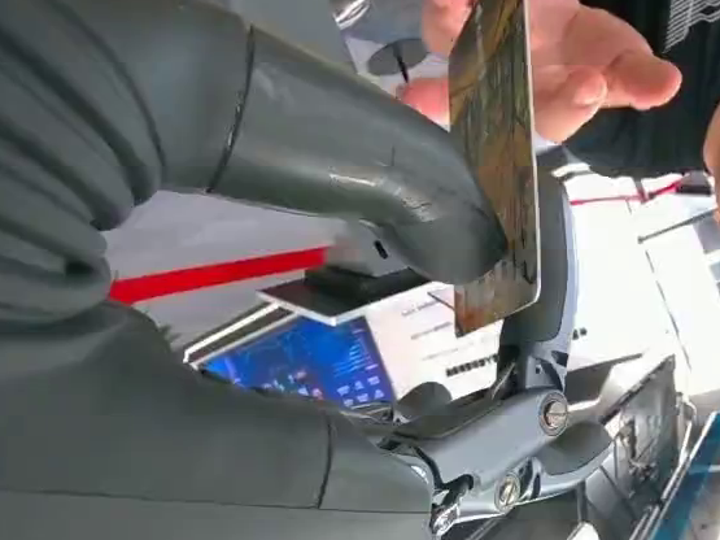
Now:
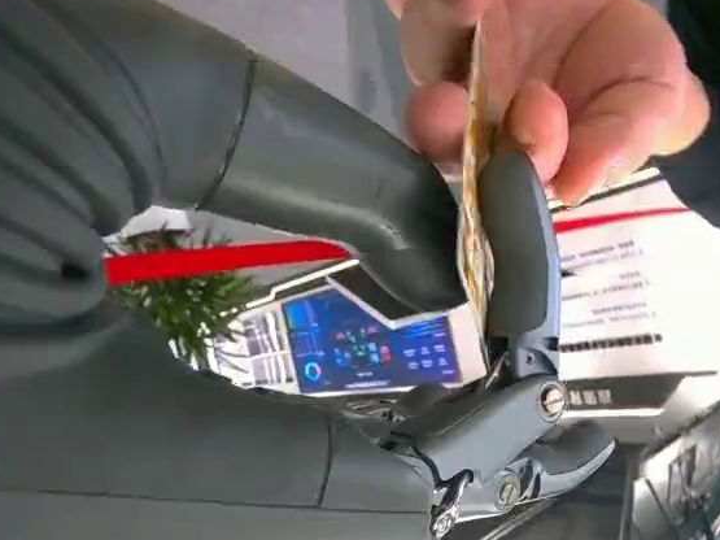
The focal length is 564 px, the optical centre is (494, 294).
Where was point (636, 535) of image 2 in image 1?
[593, 513]
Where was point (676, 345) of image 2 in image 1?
[601, 337]
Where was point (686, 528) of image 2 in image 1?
[638, 501]
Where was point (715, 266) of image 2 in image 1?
[627, 260]
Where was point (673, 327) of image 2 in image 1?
[597, 321]
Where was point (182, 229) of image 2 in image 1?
hidden
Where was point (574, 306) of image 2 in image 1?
hidden
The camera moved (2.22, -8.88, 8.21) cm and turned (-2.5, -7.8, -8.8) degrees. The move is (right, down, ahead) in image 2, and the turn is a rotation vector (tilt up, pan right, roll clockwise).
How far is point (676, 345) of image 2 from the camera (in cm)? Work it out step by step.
In image 1: (601, 337)
Lens distortion: small
Without the rotation = (601, 337) rotated by (2.5, 7.8, 8.8) degrees = (676, 336)
Disparity in y = 336 − 345 = -9 px, too small to triangulate
Depth by eye ≈ 531.8 cm
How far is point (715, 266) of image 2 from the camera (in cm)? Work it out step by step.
In image 1: (627, 260)
Lens distortion: small
Without the rotation = (627, 260) rotated by (2.5, 7.8, 8.8) degrees = (717, 261)
Disparity in y = 261 − 266 = -5 px, too small to triangulate
Depth by eye ≈ 520.3 cm
